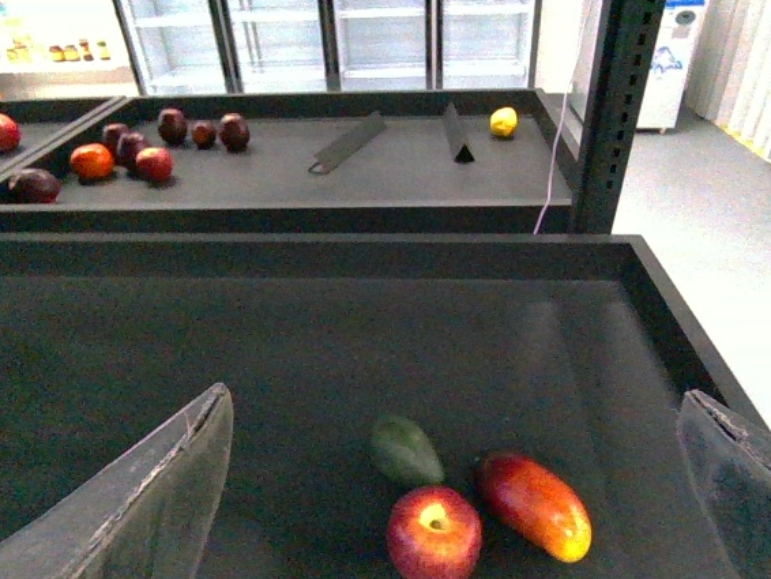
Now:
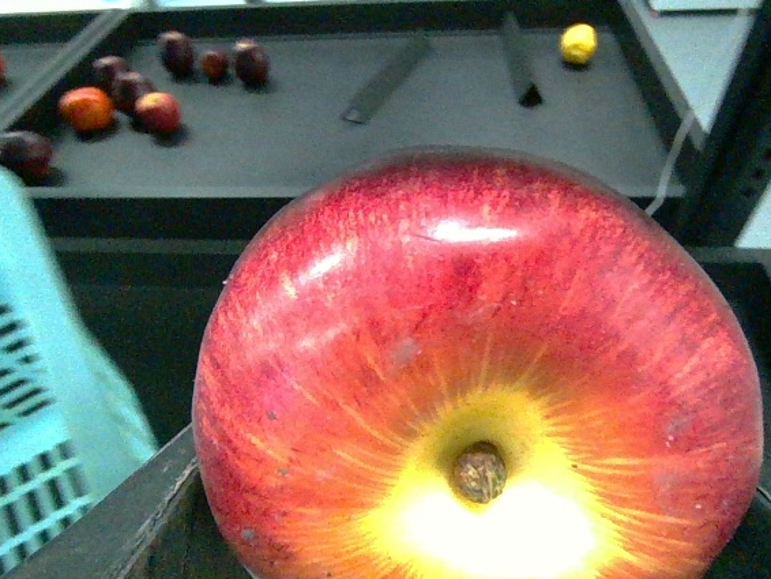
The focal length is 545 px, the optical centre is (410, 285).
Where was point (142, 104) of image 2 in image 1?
[140, 155]
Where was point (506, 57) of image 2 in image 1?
[446, 133]
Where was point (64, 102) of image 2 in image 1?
[73, 155]
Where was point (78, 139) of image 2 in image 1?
[81, 185]
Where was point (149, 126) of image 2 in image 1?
[144, 173]
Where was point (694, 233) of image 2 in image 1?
[581, 230]
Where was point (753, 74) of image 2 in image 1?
[598, 97]
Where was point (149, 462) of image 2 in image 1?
on the gripper
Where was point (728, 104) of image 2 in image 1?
[588, 123]
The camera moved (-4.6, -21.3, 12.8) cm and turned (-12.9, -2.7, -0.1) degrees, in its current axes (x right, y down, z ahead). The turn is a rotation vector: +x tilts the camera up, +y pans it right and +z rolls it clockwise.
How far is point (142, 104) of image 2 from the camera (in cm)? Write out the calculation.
In image 1: (140, 155)
Lens distortion: small
With the camera's turn undone = (140, 155) rotated by (12.9, 2.7, 0.1) degrees = (151, 20)
Disparity in y = 20 − 104 = -84 px
Pixels from centre = 20 − 285 = -265 px
Depth = (focal length × move down − pixels from centre × move ahead) ÷ disparity = (545 × (-21.3) − (-265) × 12.8) ÷ (-84) = (-11608.5 − (-3392)) ÷ (-84) = -8216.5 ÷ (-84) = 97.8 cm
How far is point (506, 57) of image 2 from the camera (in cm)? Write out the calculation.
In image 1: (446, 133)
Lens distortion: small
With the camera's turn undone = (446, 133) rotated by (12.9, 2.7, 0.1) degrees = (477, -12)
Disparity in y = -12 − 57 = -69 px
Pixels from centre = -12 − 285 = -297 px
Depth = (focal length × move down − pixels from centre × move ahead) ÷ disparity = (545 × (-21.3) − (-297) × 12.8) ÷ (-69) = (-11608.5 − (-3801.6)) ÷ (-69) = -7806.9 ÷ (-69) = 113.1 cm
